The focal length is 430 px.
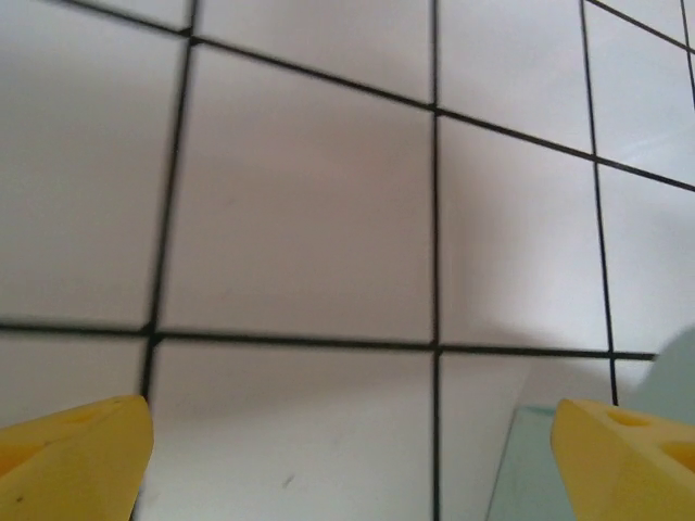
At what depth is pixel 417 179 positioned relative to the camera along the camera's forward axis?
0.17 meters

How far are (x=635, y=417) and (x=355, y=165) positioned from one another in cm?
11.7

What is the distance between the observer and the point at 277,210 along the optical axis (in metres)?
0.15

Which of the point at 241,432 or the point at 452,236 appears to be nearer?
the point at 241,432

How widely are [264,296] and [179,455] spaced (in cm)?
5.2

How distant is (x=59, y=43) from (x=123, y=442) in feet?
0.39

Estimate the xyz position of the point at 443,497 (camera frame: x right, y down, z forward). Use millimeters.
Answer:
(36, 85, 155)

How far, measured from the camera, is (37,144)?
0.12 meters

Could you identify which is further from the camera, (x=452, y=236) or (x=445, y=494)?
(x=452, y=236)

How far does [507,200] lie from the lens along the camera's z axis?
0.19 m

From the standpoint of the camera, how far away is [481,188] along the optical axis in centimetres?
18.7

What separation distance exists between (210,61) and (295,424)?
0.13 meters

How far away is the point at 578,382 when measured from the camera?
0.19 metres

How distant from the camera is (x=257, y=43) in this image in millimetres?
155

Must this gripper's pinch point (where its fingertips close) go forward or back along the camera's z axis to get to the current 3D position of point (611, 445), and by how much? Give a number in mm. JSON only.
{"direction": "back", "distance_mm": 18}

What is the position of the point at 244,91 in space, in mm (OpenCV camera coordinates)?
(-35, -60, 150)

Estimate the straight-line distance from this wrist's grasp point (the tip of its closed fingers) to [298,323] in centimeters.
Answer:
5.5

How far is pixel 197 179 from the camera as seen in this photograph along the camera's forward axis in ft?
0.45

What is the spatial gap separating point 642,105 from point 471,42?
0.408ft

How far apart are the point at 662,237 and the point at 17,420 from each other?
293mm

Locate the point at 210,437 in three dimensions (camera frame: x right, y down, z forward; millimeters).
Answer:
(-40, 52, 127)

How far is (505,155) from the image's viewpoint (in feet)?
0.64

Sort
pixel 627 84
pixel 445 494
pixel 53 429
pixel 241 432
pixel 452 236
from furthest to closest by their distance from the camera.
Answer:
pixel 627 84 > pixel 452 236 > pixel 445 494 > pixel 241 432 > pixel 53 429

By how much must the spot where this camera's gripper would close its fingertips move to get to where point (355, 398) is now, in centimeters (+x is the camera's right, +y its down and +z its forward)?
(0.2, 1.3, 5.4)

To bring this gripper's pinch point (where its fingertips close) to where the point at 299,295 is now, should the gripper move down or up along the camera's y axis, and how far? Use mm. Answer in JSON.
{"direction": "up", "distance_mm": 23}

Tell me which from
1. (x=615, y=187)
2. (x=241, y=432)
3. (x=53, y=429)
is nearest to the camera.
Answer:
(x=53, y=429)

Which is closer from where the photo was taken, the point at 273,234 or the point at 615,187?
the point at 273,234
